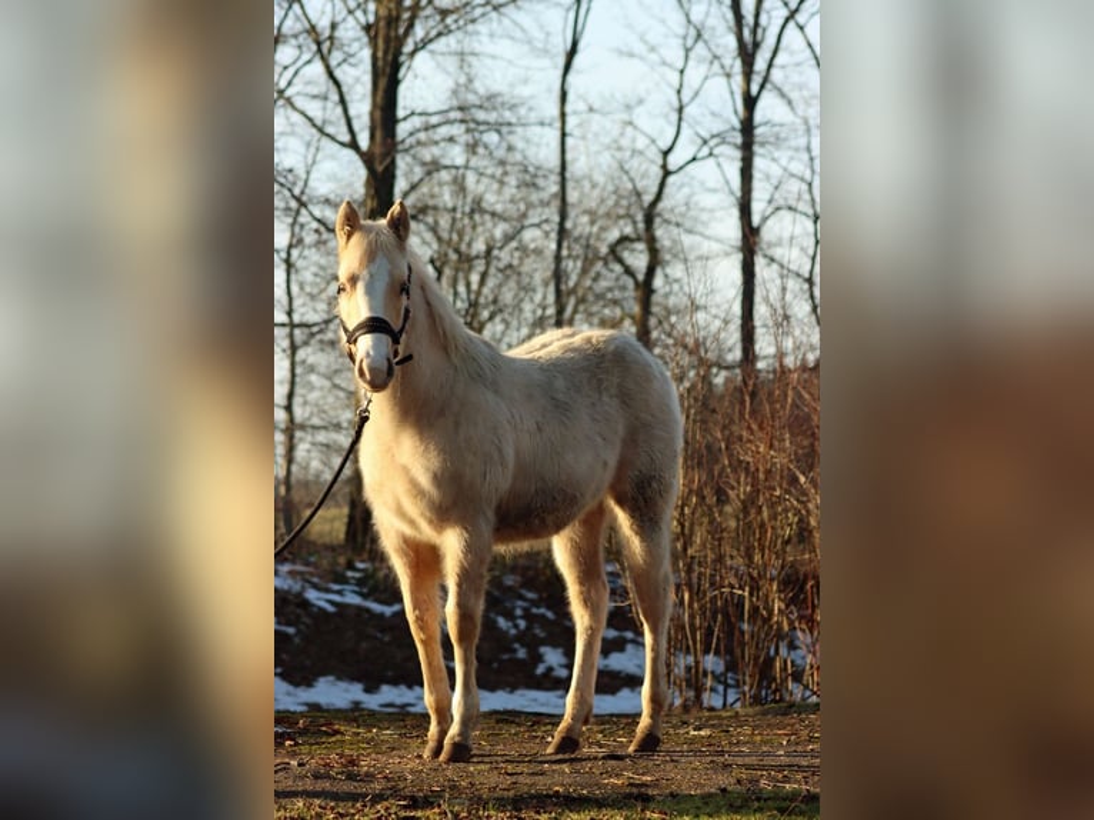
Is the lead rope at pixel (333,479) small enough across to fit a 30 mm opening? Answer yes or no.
Yes
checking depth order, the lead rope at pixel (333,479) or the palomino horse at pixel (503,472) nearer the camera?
The lead rope, by the look of it.
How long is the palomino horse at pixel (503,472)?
About 156.9 cm.
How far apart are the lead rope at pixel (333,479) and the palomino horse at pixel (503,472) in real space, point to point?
Straight line: 83.0 cm.
